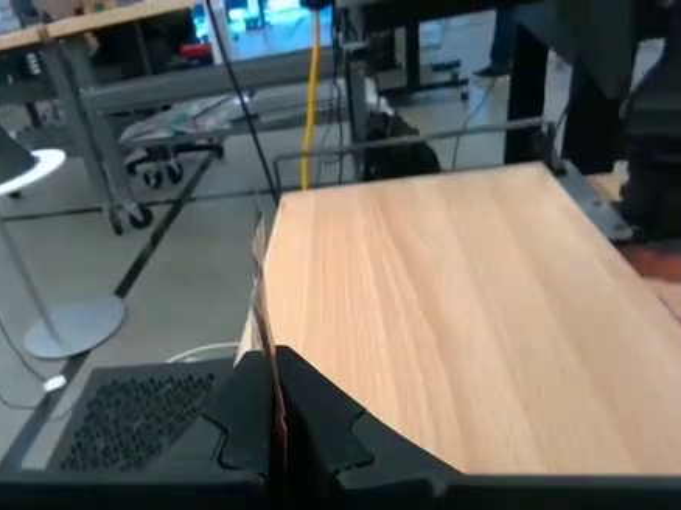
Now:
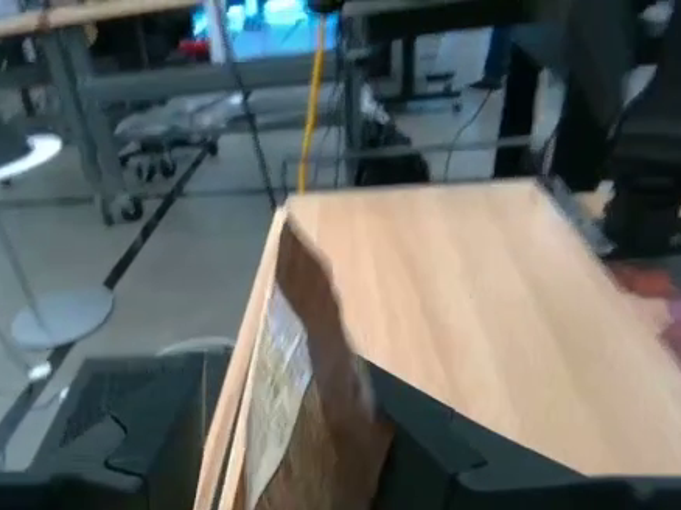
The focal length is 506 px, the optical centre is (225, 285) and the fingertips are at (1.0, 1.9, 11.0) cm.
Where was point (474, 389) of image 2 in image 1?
[481, 391]
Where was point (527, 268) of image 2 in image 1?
[536, 257]
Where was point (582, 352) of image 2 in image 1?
[598, 348]
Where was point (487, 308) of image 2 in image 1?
[493, 303]
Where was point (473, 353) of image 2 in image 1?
[478, 352]
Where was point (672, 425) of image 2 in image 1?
out of view
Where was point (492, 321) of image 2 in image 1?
[499, 316]
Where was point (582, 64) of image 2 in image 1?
[589, 41]
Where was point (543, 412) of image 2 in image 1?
[558, 416]
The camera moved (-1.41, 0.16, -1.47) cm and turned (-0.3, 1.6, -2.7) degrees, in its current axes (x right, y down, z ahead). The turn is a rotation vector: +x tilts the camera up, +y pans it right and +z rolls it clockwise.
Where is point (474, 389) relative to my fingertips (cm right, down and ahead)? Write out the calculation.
In image 1: (481, 391)
Lens distortion: small
With the camera's turn undone = (481, 391) rotated by (0.3, -1.6, 2.7) degrees = (458, 398)
Parallax in x = 458 - 474 = -16 px
Pixels from centre = 458 - 225 = 233 px
Depth = (focal length * move right - pixels from centre * move ahead) / parallax = (506 * (-1.41) - 233 * (-1.47)) / (-16) = (-713.46 - (-342.51)) / (-16) = -370.95 / (-16) = 23.2 cm
Right of the camera = (x - centre x) * depth / focal length = (474 - 225) * 23.2 / 506 = 11.4 cm
Down from the camera = (y - centre y) * depth / focal length = (389 - 285) * 23.2 / 506 = 4.8 cm
From the fingertips = (right, down, depth) - fingertips = (11.4, 4.8, 23.2) - (1.0, 1.9, 11.0) = (10.4, 2.9, 12.2) cm
Between the fingers? no
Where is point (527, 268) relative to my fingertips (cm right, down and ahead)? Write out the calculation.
In image 1: (536, 257)
Lens distortion: small
With the camera's turn undone = (536, 257) rotated by (0.3, -1.6, 2.7) degrees = (518, 269)
Parallax in x = 518 - 527 = -9 px, too small to triangulate
Estimated depth: about 30.0 cm
Right of the camera: about 18.2 cm
Down from the camera: about -1.0 cm
From the fingertips = (right, down, depth) - fingertips = (18.2, -1.0, 30.0) - (1.0, 1.9, 11.0) = (17.2, -2.9, 19.0) cm
Between the fingers? no
